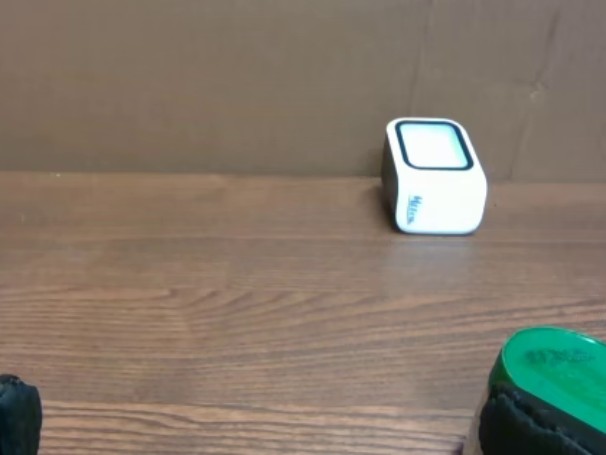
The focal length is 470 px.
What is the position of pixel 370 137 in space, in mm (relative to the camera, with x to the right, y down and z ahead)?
(86, -117, 629)

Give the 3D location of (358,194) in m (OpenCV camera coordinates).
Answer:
(0.066, -0.041, 0.589)

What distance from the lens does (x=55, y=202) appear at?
526mm

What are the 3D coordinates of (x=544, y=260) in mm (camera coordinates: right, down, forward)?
(232, 32, 479)

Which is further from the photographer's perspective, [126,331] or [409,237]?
[409,237]

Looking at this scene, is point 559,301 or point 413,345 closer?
point 413,345

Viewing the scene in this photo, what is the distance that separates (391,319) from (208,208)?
252 mm

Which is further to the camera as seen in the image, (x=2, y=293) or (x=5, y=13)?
(x=5, y=13)

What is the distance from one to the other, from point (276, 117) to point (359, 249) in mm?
233

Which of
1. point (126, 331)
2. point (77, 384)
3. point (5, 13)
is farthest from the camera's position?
point (5, 13)

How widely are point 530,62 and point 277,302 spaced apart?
433 mm

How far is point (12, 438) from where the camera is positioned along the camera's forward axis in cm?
8.3

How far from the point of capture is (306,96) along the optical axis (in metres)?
0.600

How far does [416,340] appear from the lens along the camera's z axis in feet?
1.201

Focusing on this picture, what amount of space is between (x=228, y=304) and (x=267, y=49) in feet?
1.102

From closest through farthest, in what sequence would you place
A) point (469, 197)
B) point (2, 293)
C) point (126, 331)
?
1. point (126, 331)
2. point (2, 293)
3. point (469, 197)

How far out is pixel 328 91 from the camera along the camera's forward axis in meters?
0.599

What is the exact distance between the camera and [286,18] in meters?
0.555

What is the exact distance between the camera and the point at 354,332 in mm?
367

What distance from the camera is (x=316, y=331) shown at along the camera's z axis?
365 millimetres

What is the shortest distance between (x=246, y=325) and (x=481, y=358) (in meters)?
0.175

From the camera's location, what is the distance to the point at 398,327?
0.378m

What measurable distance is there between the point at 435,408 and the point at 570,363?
0.329ft
